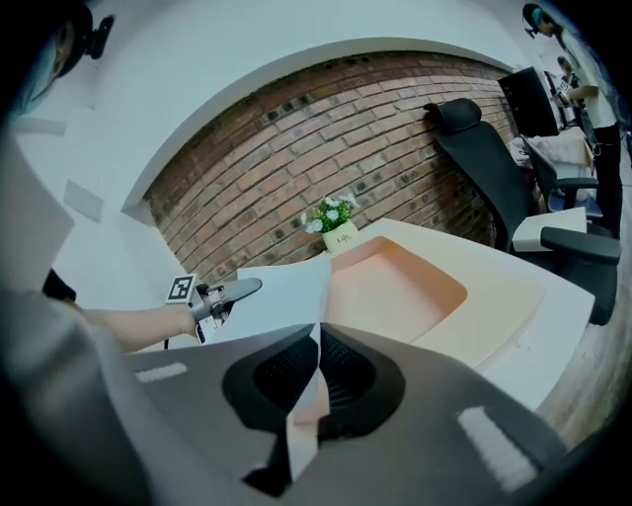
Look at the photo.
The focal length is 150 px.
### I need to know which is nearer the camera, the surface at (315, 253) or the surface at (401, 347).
surface at (401, 347)

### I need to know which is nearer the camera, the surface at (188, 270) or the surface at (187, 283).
surface at (187, 283)

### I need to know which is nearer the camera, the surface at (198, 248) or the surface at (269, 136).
surface at (269, 136)

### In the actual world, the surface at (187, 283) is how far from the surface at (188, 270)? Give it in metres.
0.526

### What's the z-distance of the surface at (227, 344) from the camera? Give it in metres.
0.065

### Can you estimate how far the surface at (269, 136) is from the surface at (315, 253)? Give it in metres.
0.485

